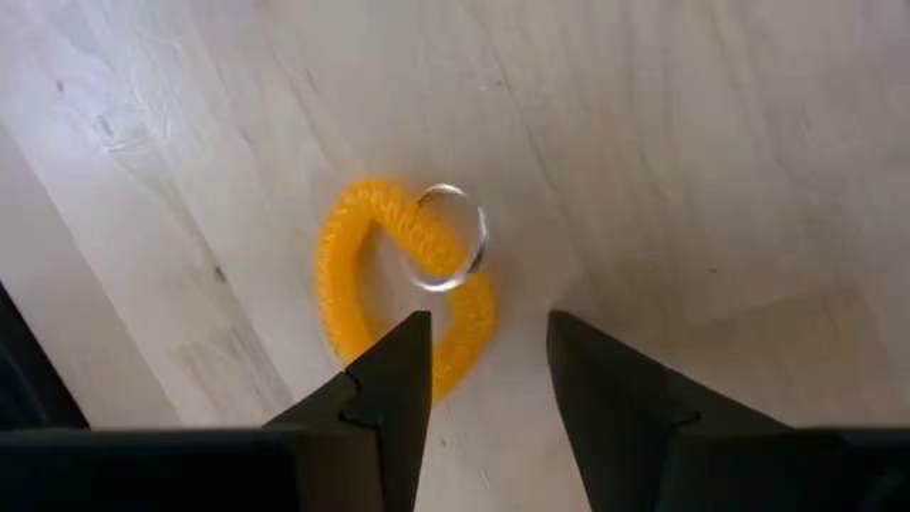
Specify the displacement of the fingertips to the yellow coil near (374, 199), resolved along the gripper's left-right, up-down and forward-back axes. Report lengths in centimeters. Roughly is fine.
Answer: 3 to the left, 3 up, 0 forward
